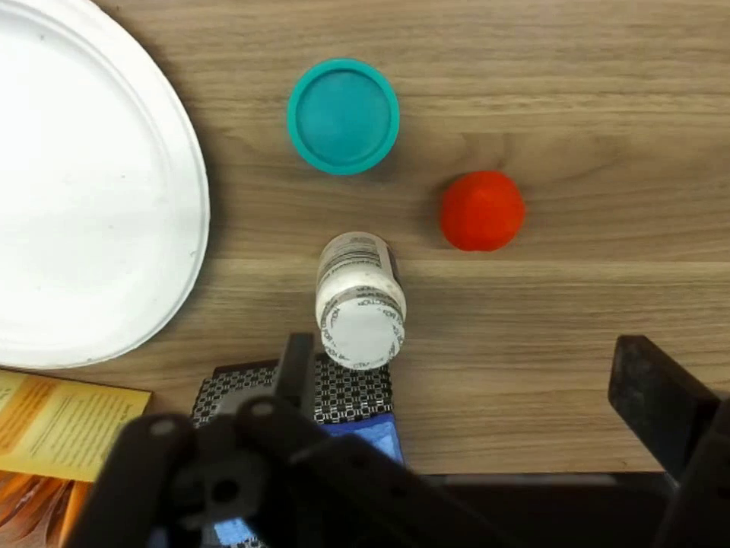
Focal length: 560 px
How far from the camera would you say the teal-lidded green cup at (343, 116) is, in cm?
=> 25.2 cm
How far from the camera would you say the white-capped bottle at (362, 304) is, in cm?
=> 25.1 cm
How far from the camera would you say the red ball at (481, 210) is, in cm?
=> 28.3 cm
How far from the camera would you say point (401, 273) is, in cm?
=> 34.0 cm
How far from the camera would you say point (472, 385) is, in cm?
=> 37.6 cm
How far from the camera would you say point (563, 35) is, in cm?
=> 28.9 cm
